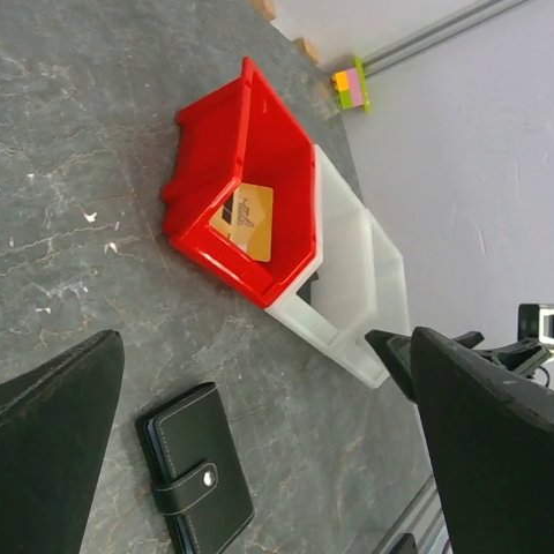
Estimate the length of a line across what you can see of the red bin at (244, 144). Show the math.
Real size: about 17.8 cm
Edge pixels: (179, 112), (305, 265)
Size in pixels = sqrt((305 - 179)^2 + (265 - 112)^2) = 198 px
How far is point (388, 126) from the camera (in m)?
0.894
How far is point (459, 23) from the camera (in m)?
0.820
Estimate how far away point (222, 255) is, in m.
0.390
